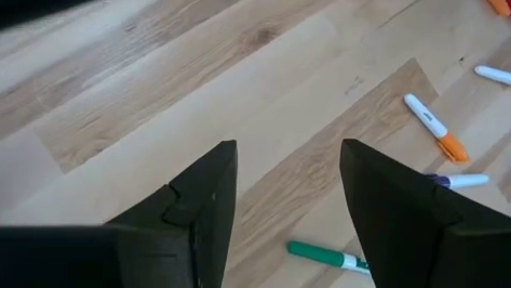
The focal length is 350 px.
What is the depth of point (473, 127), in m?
0.347
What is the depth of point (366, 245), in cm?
8.8
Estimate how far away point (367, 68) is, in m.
0.323
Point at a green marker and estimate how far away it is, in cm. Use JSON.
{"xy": [346, 261], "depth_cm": 28.1}
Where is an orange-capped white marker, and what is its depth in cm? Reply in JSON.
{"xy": [451, 146], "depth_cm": 32.5}
